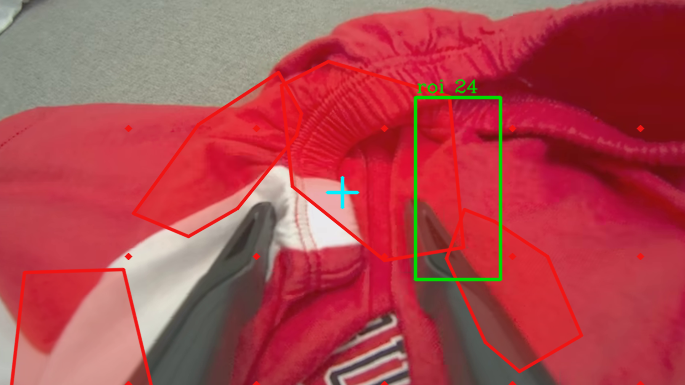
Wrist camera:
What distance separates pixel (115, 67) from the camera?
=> 211mm
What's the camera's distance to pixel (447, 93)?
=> 119mm
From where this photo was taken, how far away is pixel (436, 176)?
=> 119mm
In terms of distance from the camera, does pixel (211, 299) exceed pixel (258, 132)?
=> nope
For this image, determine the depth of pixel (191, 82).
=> 193mm
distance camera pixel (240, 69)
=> 195mm
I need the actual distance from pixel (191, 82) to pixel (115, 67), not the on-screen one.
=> 62mm
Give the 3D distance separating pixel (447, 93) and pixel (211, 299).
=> 95mm
